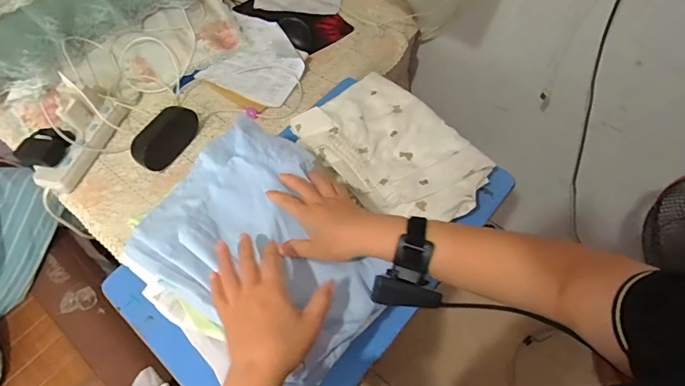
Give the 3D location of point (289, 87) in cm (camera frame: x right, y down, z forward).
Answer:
(-11.3, -22.3, 87.2)

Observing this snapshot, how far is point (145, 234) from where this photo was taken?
1.622 ft

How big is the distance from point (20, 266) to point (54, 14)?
0.600 metres

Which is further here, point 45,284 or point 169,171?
point 45,284

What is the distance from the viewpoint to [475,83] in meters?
1.070

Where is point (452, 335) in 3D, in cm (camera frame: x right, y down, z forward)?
(32.9, 42.8, 123.8)

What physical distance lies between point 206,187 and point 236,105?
14.87 inches

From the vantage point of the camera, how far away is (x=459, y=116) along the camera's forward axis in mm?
1195

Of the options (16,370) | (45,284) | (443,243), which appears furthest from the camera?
(45,284)

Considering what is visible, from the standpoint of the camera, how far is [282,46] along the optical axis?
0.901 m

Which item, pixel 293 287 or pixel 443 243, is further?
pixel 293 287

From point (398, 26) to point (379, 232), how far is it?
689mm

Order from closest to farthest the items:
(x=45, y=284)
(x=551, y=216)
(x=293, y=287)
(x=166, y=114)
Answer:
1. (x=293, y=287)
2. (x=166, y=114)
3. (x=45, y=284)
4. (x=551, y=216)

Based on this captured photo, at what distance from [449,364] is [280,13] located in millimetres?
1093

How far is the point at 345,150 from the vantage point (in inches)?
25.82

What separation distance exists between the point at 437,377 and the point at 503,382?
187mm

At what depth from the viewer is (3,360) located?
91.2cm

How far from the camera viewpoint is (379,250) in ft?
1.397

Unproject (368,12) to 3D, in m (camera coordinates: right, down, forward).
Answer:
(0.063, -0.427, 0.979)

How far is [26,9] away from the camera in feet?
2.496

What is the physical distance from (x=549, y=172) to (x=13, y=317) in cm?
138.4

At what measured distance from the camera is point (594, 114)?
895 millimetres

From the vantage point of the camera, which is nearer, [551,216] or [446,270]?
[446,270]
